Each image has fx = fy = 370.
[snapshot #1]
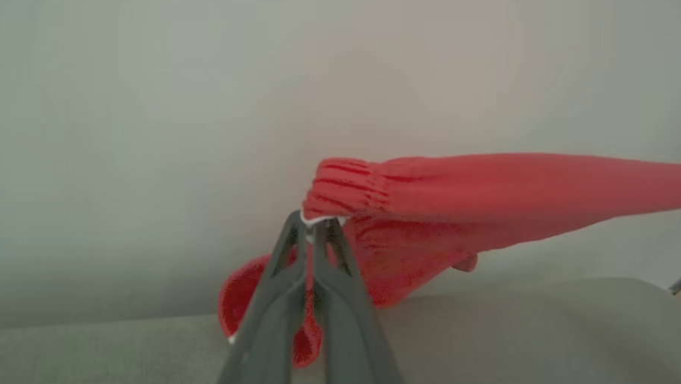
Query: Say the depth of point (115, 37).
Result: approx. 20.8 cm
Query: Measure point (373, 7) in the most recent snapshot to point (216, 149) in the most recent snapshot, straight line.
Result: approx. 15.2 cm
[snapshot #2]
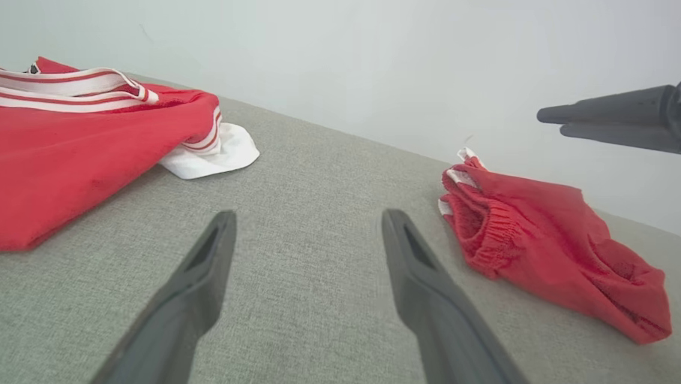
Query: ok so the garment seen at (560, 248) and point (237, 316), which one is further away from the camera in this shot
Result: the garment seen at (560, 248)
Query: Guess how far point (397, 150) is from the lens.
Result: approx. 48.3 cm
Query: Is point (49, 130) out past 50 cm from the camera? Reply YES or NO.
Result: NO
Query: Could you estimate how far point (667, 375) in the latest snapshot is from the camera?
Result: approx. 26.7 cm
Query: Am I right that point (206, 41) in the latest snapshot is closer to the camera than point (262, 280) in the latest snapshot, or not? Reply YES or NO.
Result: NO
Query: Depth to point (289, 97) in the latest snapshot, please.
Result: approx. 64.3 cm
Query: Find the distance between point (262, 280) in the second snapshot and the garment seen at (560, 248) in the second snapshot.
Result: approx. 21.9 cm
